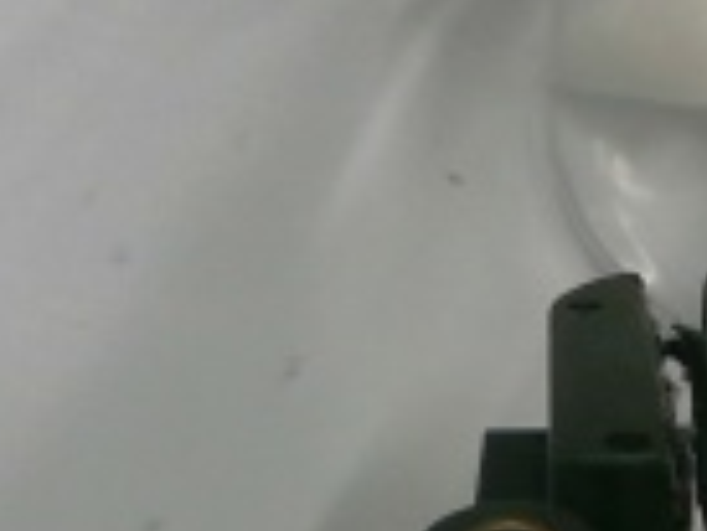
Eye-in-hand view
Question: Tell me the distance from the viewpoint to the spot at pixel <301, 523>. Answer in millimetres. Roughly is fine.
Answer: 139 mm

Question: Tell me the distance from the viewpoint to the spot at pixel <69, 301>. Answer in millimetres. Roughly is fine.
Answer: 157 mm

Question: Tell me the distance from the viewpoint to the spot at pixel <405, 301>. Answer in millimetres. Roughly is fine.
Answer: 153 mm

